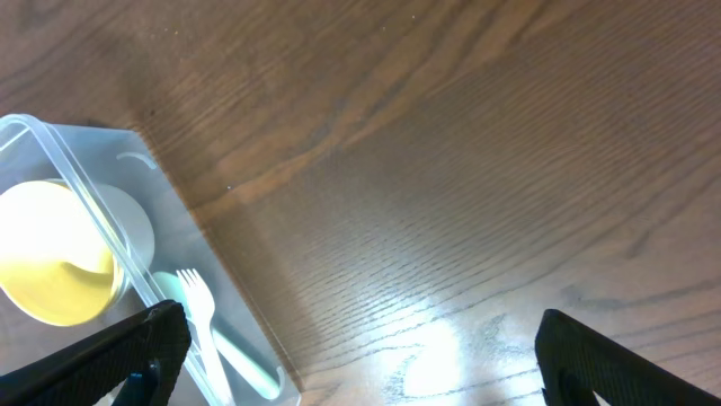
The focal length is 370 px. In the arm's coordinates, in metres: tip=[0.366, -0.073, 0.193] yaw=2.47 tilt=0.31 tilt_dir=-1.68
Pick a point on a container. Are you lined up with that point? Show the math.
Container: pixel (91, 157)
Going straight down, the gripper lands at: (401, 203)
Gap right in the picture: about -0.253 m
Gap up in the picture: about 0.035 m
Picture right, in the arm's axes = (cos(yaw), sin(yaw)) = (cos(2.47), sin(2.47)) = (-0.783, 0.622)
Picture up, in the arm's axes = (-sin(yaw), cos(yaw)) = (-0.622, -0.783)
Move = gap right * picture right + gap up * picture up = -0.253 * (-0.783, 0.622) + 0.035 * (-0.622, -0.783) = (0.176, -0.185) m
New position = tip + move = (0.366, -0.073) + (0.176, -0.185) = (0.542, -0.258) m
Length of the move = sqrt(0.176^2 + (-0.185)^2) = 0.255 m
Lined up (within 0.02 m)? 0.255 >= 0.02, so no
